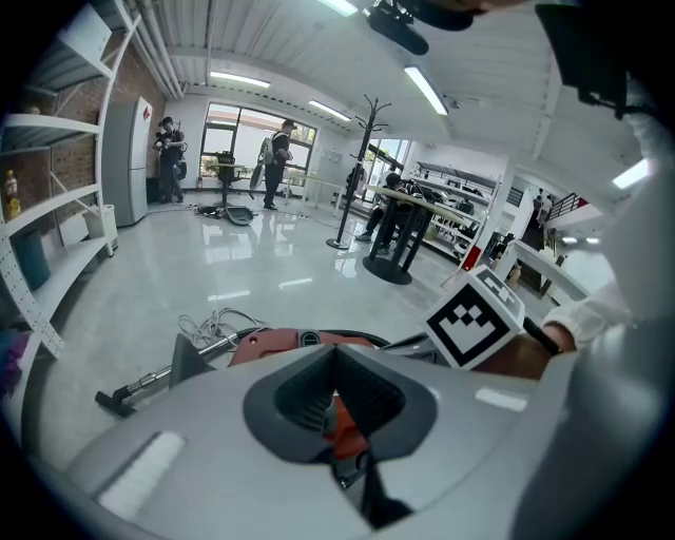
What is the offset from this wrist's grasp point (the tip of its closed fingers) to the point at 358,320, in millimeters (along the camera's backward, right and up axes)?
(-776, 122, -228)

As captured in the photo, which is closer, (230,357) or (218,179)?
(230,357)

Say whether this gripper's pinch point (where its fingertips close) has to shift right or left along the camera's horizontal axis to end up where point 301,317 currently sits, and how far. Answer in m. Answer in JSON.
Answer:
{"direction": "left", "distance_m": 0.186}

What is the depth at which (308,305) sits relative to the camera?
894mm

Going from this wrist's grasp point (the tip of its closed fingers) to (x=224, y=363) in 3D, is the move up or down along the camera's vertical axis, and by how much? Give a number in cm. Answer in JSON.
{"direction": "down", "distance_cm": 30.3}

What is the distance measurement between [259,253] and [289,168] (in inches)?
184.41

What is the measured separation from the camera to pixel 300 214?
2827 millimetres

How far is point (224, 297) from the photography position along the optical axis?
29.75 inches

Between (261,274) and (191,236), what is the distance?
95.7 cm

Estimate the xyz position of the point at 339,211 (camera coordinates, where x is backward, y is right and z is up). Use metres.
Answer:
(-4.227, 0.099, 1.654)

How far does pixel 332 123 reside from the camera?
3911 mm

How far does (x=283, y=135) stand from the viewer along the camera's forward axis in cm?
201.6

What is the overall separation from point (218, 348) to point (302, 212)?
9.739 feet

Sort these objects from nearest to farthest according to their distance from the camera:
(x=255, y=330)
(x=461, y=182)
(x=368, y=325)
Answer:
(x=255, y=330), (x=368, y=325), (x=461, y=182)

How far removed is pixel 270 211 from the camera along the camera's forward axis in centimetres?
258.3

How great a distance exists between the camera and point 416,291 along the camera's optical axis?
53.30 inches

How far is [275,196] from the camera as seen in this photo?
4.182 m

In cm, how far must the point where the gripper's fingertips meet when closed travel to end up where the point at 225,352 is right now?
67.4

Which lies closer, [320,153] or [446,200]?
[446,200]

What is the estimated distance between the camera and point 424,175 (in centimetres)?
300.4

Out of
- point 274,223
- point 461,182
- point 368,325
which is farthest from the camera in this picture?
point 461,182

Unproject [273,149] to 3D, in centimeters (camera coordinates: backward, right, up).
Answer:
(-213.1, -100.9, 200.1)

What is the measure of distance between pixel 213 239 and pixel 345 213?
1362mm

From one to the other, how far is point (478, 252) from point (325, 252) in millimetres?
2952

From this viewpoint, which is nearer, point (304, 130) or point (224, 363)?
point (224, 363)

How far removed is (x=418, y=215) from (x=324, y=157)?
4.728 metres

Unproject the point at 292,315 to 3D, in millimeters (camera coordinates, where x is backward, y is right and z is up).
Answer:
(-796, -222, -233)
